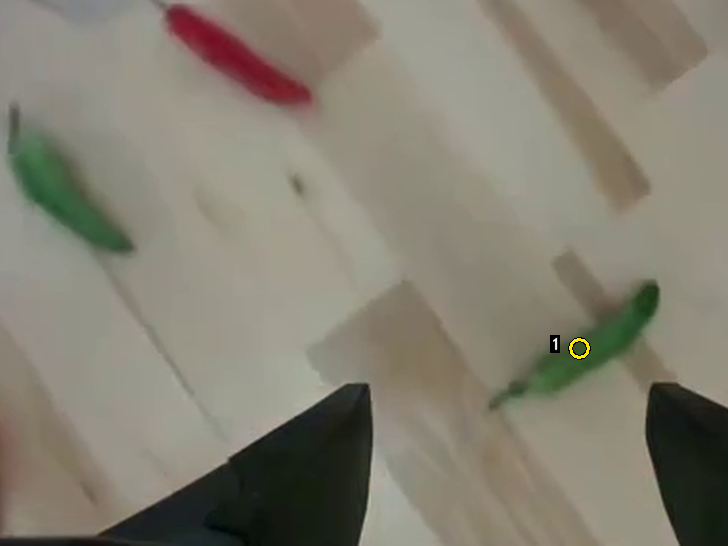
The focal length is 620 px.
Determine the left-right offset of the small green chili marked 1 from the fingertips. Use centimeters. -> 3.2 cm right.
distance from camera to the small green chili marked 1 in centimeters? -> 21.0 cm.
